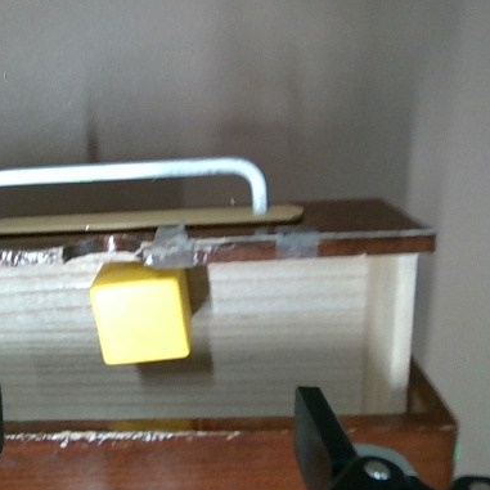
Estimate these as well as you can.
- estimated depth of the drawer near x=286, y=331: 12.9 inches
- estimated depth of the block near x=140, y=313: 10.7 inches
- estimated depth of the handle near x=117, y=172: 10.6 inches
- the handle near x=117, y=172 left-right relation to gripper: left
- L/R of the drawer near x=286, y=331 w.r.t. gripper: right
- the block near x=140, y=313 lateral position vs fingertips: left: 0.5 inches
